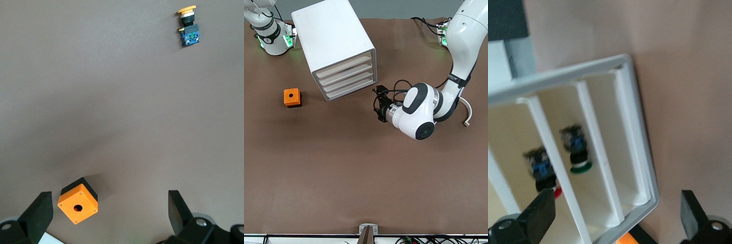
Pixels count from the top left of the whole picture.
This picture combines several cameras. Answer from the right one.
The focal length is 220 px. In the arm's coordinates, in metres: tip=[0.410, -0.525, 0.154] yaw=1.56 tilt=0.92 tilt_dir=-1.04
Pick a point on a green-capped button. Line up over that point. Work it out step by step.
Green-capped button: pixel (576, 149)
Going straight down, the gripper lands at: (722, 127)
Error right in the image: about -0.179 m
Error up in the image: about -0.075 m
Image right, in the arm's axes = (cos(yaw), sin(yaw)) = (cos(1.56), sin(1.56)) = (0.011, 1.000)
Image up, in the arm's axes = (-sin(yaw), cos(yaw)) = (-1.000, 0.011)
Move = error right * image right + error up * image up = -0.179 * (0.011, 1.000) + (-0.075) * (-1.000, 0.011) = (0.073, -0.180) m
Target = tip + move = (0.410, -0.525) + (0.073, -0.180) = (0.483, -0.705) m
Length of the move = sqrt(0.073^2 + (-0.180)^2) = 0.194 m
Lined up to begin with (within 0.02 m)? 0.194 >= 0.02, so no
